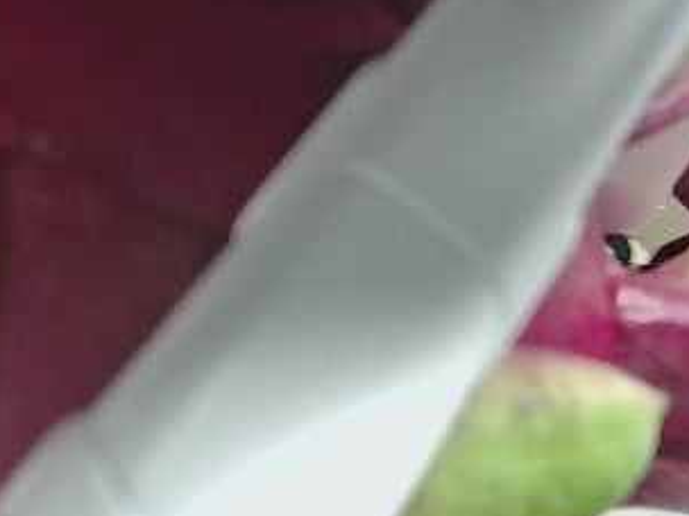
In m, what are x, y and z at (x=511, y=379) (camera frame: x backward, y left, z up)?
(-0.094, -0.015, -0.011)

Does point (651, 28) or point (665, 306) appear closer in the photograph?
point (651, 28)

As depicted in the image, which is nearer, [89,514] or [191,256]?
[89,514]

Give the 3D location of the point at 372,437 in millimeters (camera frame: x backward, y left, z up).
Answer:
(-71, -2, -12)

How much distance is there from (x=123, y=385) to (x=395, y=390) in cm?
2.0

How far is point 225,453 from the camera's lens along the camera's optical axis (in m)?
0.067

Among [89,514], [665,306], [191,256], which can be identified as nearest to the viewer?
[89,514]

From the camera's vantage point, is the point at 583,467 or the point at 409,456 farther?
the point at 583,467

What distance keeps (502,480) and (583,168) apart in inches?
1.15

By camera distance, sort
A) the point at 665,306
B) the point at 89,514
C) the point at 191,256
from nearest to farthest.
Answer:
the point at 89,514, the point at 191,256, the point at 665,306

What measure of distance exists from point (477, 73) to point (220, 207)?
0.026 metres

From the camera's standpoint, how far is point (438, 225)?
0.072 m

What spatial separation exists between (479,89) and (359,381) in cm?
2.2

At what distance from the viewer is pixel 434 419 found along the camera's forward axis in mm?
74

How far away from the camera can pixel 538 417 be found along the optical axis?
9.3 centimetres

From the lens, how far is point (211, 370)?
0.226 ft

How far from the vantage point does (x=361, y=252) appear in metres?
0.071

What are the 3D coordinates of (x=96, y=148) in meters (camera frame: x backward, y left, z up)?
(-0.089, 0.021, 0.009)

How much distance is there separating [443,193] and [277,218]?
0.039 ft

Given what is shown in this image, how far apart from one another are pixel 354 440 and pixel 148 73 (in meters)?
0.039

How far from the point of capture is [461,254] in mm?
72

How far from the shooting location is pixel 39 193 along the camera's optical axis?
0.087 metres

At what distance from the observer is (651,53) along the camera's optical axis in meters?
0.078
